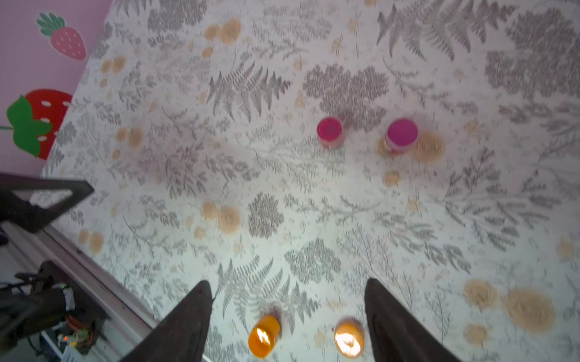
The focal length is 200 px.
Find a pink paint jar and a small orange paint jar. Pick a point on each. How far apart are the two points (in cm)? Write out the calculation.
Pink paint jar: at (329, 130), depth ≈ 25.8 cm
Small orange paint jar: at (264, 333), depth ≈ 24.8 cm
Difference across the image ≈ 24.8 cm
Depth difference = 25.8 - 24.8 = 1.0 cm
Straight-line distance = √(difference across the image² + depth difference²) = √(24.8² + 1.0²) = 24.8 cm
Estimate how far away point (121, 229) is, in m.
0.345
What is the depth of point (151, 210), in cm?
33.5
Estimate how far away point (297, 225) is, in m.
0.278
